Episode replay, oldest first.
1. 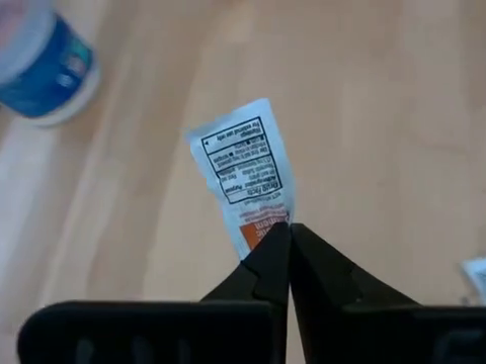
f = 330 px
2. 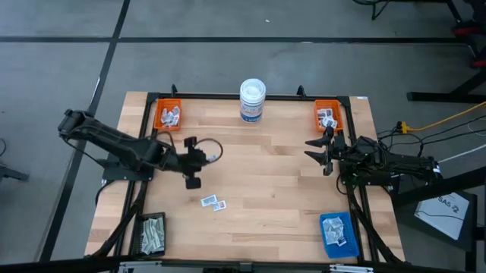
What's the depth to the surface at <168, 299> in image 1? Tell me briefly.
Roughly 10.0 inches.

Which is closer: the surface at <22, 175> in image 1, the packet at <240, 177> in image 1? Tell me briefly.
The packet at <240, 177> in image 1 is closer to the camera.

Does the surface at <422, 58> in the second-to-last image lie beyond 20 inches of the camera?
Nope.

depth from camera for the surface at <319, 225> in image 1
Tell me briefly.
Somewhere near 9.5 inches.

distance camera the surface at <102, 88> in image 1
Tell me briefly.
Depth: 13.9 inches.

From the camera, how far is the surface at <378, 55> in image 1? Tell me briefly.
The surface at <378, 55> in image 1 sits about 10.9 inches away.

